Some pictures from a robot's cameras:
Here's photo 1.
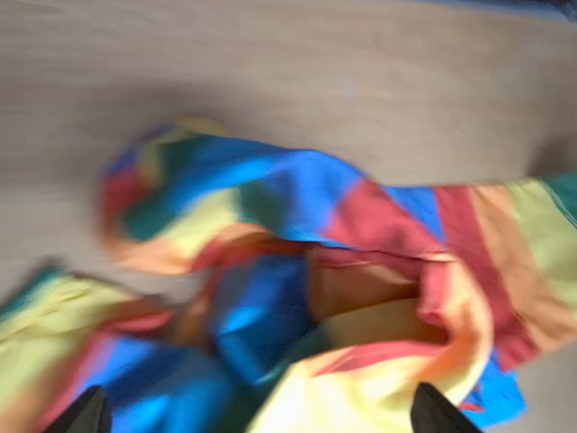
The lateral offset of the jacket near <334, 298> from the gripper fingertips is 6.5 cm to the right.
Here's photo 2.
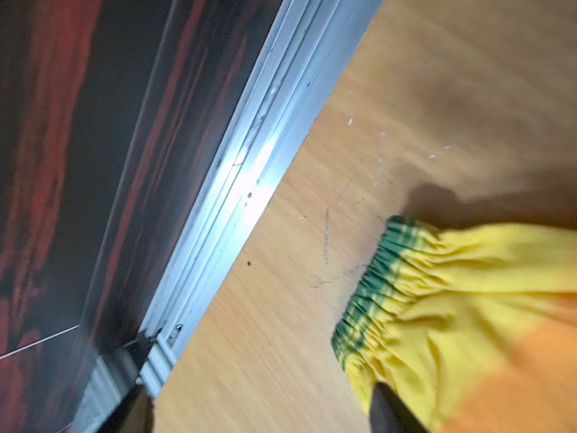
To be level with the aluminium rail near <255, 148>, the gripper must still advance 15.2 cm.
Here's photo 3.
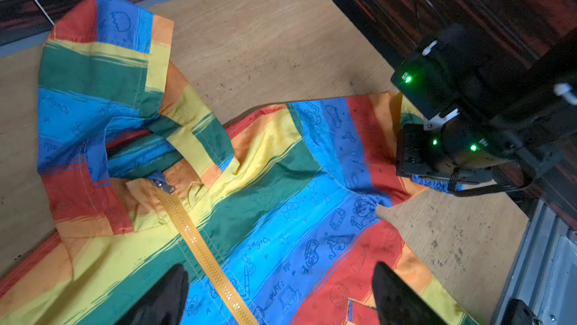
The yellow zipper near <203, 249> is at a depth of 27.2 cm.
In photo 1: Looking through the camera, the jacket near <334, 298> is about 26.1 cm away.
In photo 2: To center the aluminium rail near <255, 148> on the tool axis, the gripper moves 0.4 cm to the right and 1.6 cm up.
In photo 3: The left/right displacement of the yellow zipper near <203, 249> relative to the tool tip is 8.4 cm to the left.
